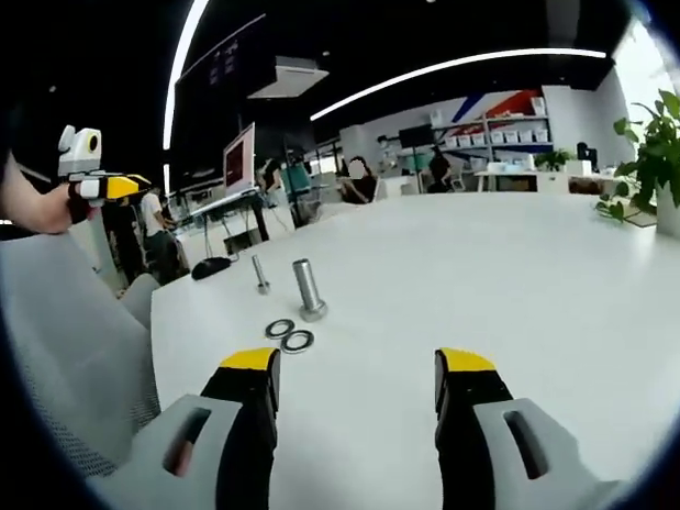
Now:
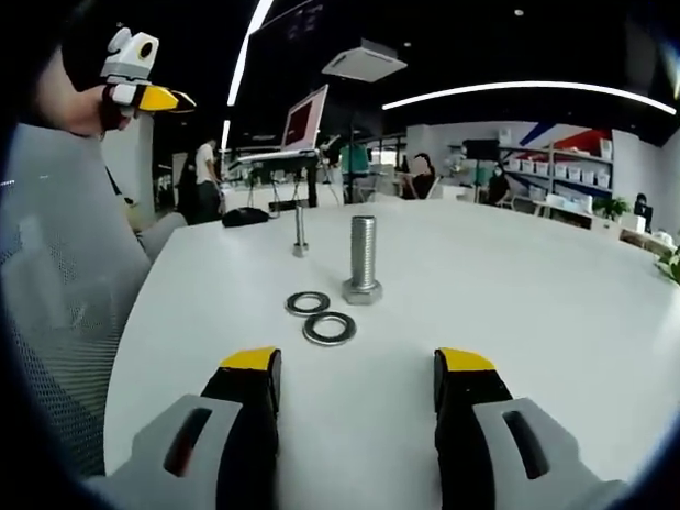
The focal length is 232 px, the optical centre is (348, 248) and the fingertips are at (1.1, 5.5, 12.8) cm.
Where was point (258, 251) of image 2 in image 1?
[229, 295]
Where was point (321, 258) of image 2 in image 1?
[281, 292]
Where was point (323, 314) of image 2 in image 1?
[291, 334]
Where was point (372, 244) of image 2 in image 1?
[312, 279]
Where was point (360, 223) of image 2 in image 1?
[300, 267]
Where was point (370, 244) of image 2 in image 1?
[310, 280]
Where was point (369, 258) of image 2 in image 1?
[312, 289]
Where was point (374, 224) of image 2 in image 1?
[308, 266]
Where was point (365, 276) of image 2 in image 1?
[312, 301]
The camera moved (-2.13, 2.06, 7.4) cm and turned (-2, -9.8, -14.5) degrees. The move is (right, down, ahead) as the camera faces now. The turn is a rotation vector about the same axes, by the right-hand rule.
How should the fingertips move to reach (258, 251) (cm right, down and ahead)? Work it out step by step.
Same point in image 1: (229, 295)
Lens distortion: too large to triangulate
Estimated depth: about 29.6 cm
Right of the camera: about -12.2 cm
Down from the camera: about 0.3 cm
From the fingertips = (right, down, depth) - fingertips = (-12.2, 0.3, 29.6) - (1.1, 5.5, 12.8) = (-13.3, -5.2, 16.8) cm
Between the fingers? no
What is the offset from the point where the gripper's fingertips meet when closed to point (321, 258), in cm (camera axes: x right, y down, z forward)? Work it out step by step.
Same point in image 1: (281, 292)
Lens distortion: too large to triangulate
Estimated depth: about 26.7 cm
Right of the camera = (x - centre x) * depth / focal length = (321 - 348) * 26.7 / 232 = -3.1 cm
Down from the camera = (y - centre y) * depth / focal length = (258 - 248) * 26.7 / 232 = 1.2 cm
From the fingertips = (right, down, depth) - fingertips = (-3.1, 1.2, 26.7) - (1.1, 5.5, 12.8) = (-4.2, -4.3, 13.9) cm
Between the fingers? no
